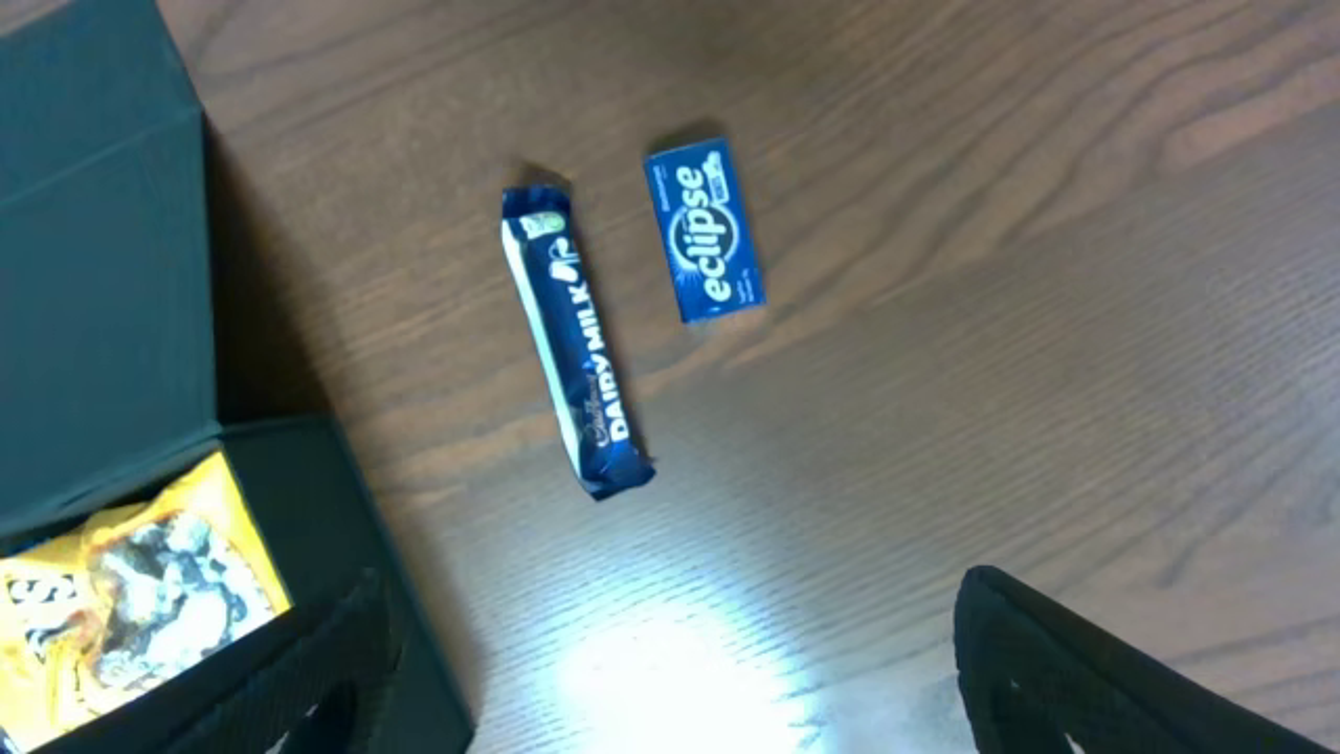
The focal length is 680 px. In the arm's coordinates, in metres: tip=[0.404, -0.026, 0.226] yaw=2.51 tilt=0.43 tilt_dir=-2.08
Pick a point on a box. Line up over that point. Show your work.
Box: at (704, 231)
Spot straight below the gripper: (693, 444)
Gap right in the picture ≈ 0.005 m
Gap up in the picture ≈ 0.098 m
Picture right, in the arm's axes = (cos(yaw), sin(yaw)) = (cos(2.51), sin(2.51)) = (-0.807, 0.590)
Picture up, in the arm's axes = (-sin(yaw), cos(yaw)) = (-0.590, -0.807)
Move = gap right · picture right + gap up · picture up = 0.005 · (-0.807, 0.590) + 0.098 · (-0.590, -0.807) = (-0.062, -0.076) m
Target = tip + move = (0.404, -0.026) + (-0.062, -0.076) = (0.342, -0.102) m
Distance to move = √((-0.062)² + (-0.076)²) = 0.098 m
Already lined up (within 0.02 m)? 0.098 ≥ 0.02, so no
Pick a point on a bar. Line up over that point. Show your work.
Bar: at (578, 346)
Spot straight below the gripper: (693, 444)
Gap right in the picture ≈ -0.051 m
Gap up in the picture ≈ 0.046 m
Picture right, in the arm's axes = (cos(yaw), sin(yaw)) = (cos(2.51), sin(2.51)) = (-0.807, 0.590)
Picture up, in the arm's axes = (-sin(yaw), cos(yaw)) = (-0.590, -0.807)
Move = gap right · picture right + gap up · picture up = -0.051 · (-0.807, 0.590) + 0.046 · (-0.590, -0.807) = (0.014, -0.067) m
Target = tip + move = (0.404, -0.026) + (0.014, -0.067) = (0.418, -0.093) m
Distance to move = √(0.014² + (-0.067)²) = 0.068 m
Already lined up (within 0.02 m)? 0.068 ≥ 0.02, so no
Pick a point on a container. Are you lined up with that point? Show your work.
Container: at (105, 252)
Spot straight below the gripper: (693, 444)
Gap right in the picture ≈ -0.273 m
Gap up in the picture ≈ 0.089 m
Picture right, in the arm's axes = (cos(yaw), sin(yaw)) = (cos(2.51), sin(2.51)) = (-0.807, 0.590)
Picture up, in the arm's axes = (-sin(yaw), cos(yaw)) = (-0.590, -0.807)
Move = gap right · picture right + gap up · picture up = -0.273 · (-0.807, 0.590) + 0.089 · (-0.590, -0.807) = (0.168, -0.233) m
Target = tip + move = (0.404, -0.026) + (0.168, -0.233) = (0.572, -0.259) m
Distance to move = √(0.168² + (-0.233)²) = 0.287 m
Lined up (within 0.02 m)? 0.287 ≥ 0.02, so no
